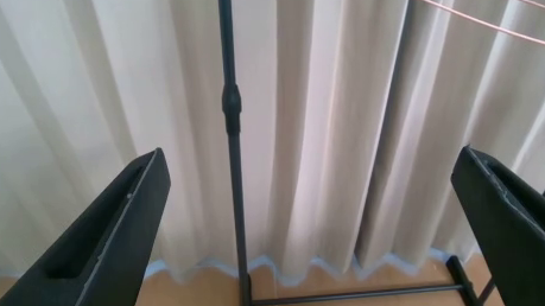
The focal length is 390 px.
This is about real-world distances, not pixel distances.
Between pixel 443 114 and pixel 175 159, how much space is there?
0.712 metres

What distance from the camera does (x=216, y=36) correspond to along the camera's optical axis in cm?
83.4

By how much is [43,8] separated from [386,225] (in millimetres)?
1062

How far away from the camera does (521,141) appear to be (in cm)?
102.8

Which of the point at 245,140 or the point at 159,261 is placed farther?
the point at 159,261

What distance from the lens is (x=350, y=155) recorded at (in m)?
1.052

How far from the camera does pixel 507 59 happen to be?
3.111 ft

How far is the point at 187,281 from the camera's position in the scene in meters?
1.365

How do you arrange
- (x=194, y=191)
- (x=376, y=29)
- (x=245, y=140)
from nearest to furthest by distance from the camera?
(x=376, y=29) < (x=245, y=140) < (x=194, y=191)

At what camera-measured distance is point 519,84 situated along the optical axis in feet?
3.176

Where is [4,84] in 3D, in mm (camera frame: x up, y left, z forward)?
(151, 597, 895)

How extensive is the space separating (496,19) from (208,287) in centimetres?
115.0

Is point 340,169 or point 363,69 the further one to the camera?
point 340,169

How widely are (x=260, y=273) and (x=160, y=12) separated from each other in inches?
36.57

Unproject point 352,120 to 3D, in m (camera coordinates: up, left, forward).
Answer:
(0.082, -0.202, 0.992)

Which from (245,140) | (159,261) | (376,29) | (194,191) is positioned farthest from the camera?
(159,261)

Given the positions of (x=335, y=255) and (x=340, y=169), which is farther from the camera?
(x=335, y=255)

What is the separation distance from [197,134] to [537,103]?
33.96 inches

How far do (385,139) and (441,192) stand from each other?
0.284m

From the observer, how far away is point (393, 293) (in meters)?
1.303

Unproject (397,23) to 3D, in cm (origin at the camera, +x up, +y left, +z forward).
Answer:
(26.5, -25.5, 80.5)

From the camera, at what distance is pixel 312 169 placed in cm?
108.2

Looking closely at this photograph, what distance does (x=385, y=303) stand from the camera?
127.8 centimetres
